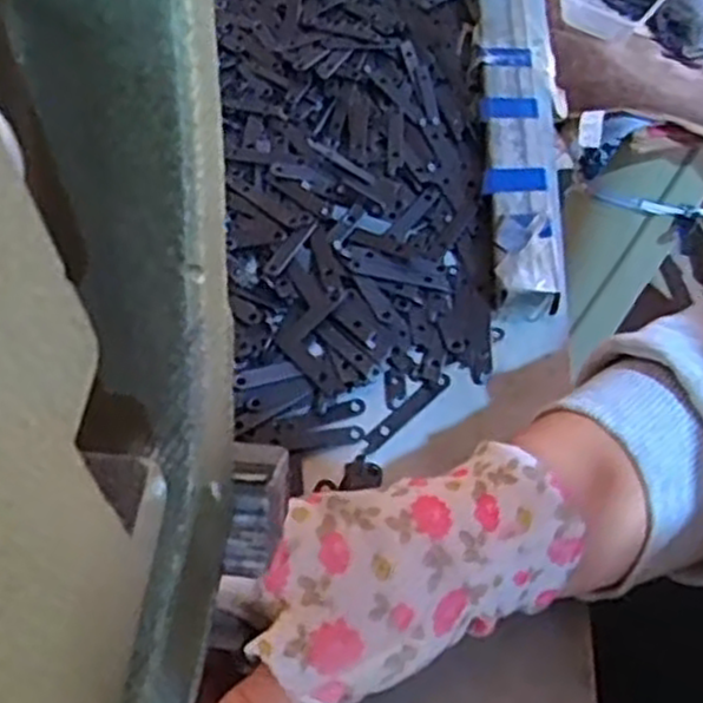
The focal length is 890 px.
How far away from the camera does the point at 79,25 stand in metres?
0.129

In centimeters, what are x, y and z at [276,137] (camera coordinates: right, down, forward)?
(-4.2, -12.1, 49.7)

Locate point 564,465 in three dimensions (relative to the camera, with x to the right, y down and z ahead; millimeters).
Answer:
(74, 39, 311)

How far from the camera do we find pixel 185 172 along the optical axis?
5.41 inches

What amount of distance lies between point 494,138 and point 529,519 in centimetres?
25.6

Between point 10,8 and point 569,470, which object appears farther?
point 569,470

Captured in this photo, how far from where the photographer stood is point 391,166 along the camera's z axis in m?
0.486

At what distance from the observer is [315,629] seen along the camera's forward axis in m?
0.268

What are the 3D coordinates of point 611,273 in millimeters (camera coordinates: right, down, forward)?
(333, -101, 1132)

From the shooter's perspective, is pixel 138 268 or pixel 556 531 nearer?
pixel 138 268

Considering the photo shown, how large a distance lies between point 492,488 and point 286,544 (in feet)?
0.229

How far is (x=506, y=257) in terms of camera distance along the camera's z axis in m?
0.432

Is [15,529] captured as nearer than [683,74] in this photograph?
Yes

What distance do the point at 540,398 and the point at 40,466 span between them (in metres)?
0.338

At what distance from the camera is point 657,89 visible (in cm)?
94.0

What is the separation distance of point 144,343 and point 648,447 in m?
0.218

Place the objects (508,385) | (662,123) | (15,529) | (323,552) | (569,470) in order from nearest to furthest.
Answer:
(15,529), (323,552), (569,470), (508,385), (662,123)

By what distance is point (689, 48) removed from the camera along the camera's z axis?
0.997 metres

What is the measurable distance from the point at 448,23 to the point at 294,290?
0.766 ft

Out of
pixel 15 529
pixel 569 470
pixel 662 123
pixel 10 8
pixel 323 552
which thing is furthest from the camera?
pixel 662 123

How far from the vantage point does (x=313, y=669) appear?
26.5 centimetres

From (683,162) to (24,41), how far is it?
96.9 cm

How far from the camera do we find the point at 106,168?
0.138 metres
